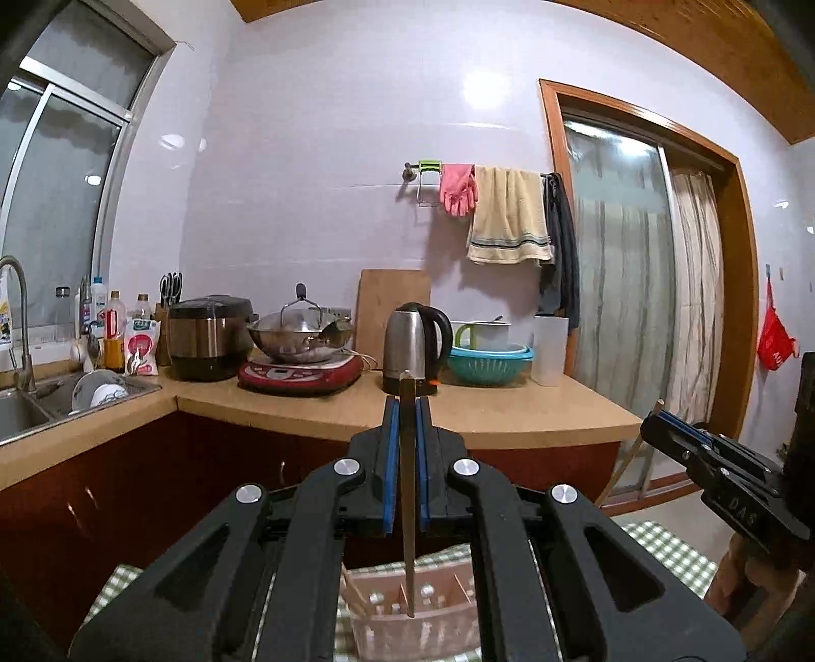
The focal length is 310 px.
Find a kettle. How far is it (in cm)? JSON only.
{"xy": [411, 346], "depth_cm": 78.8}
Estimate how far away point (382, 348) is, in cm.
109.6
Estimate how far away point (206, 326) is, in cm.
75.7
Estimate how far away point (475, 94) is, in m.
1.06
